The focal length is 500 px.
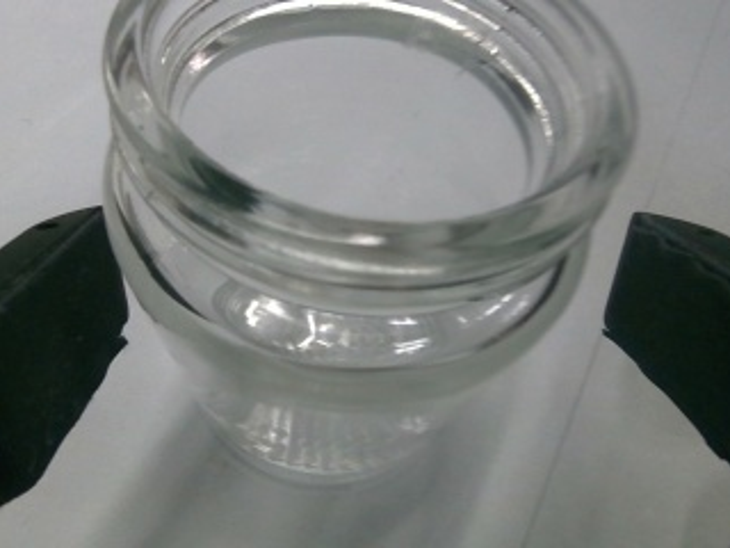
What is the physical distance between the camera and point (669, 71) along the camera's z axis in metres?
0.244

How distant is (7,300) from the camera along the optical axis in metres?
0.060

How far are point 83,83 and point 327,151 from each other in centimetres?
10.2

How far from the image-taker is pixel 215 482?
0.123 m

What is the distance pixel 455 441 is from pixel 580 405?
0.040m

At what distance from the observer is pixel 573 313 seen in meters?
0.164

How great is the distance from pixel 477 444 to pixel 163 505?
0.084 metres

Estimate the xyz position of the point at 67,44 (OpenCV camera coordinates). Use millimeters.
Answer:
(-126, -97, 199)

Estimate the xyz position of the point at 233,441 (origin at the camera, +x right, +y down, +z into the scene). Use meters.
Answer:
(-0.035, 0.044, 0.128)

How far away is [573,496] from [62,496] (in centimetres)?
13.1

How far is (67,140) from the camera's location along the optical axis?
172mm

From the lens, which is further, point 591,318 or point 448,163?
point 448,163

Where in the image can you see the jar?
[354,229]

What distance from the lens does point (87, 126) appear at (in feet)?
0.581

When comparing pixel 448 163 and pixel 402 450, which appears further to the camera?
pixel 448 163

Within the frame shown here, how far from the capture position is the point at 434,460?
134 mm

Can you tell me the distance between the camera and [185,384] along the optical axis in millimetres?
134

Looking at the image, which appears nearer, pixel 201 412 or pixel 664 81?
pixel 201 412
